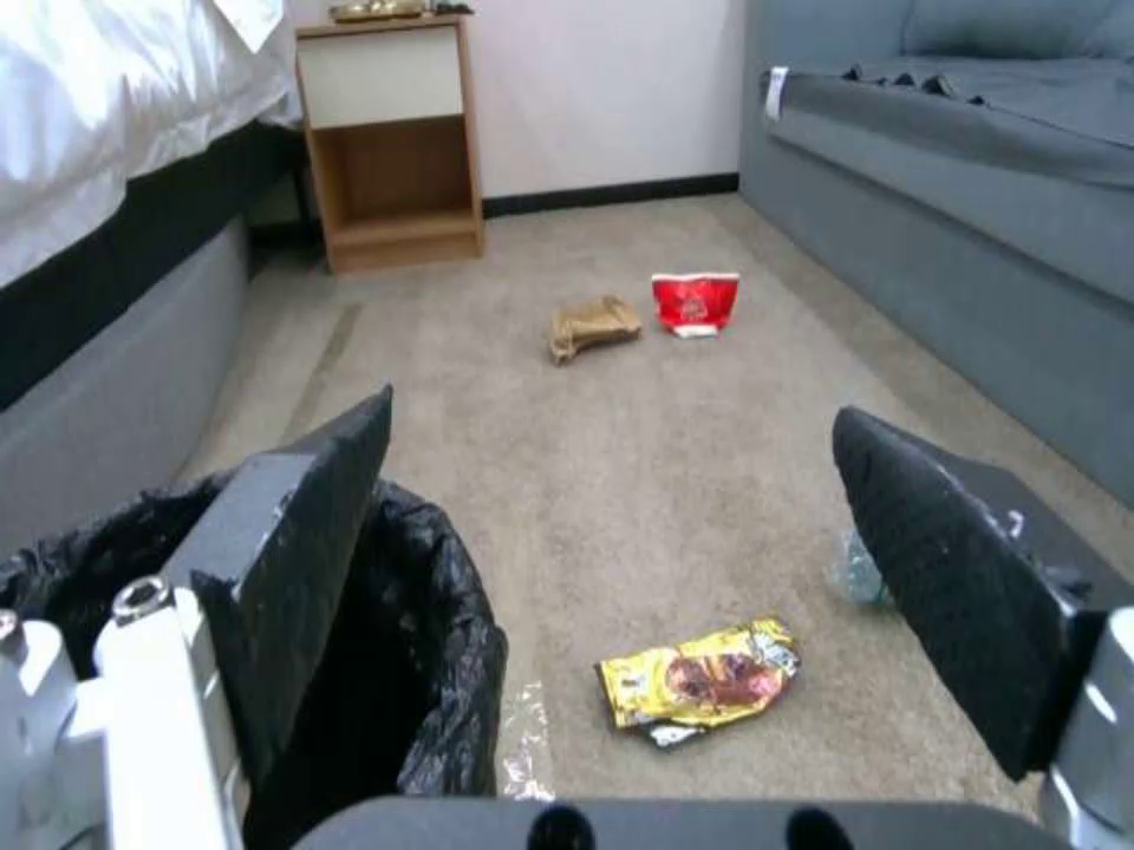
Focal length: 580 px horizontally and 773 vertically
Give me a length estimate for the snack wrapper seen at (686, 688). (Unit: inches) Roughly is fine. 7 inches
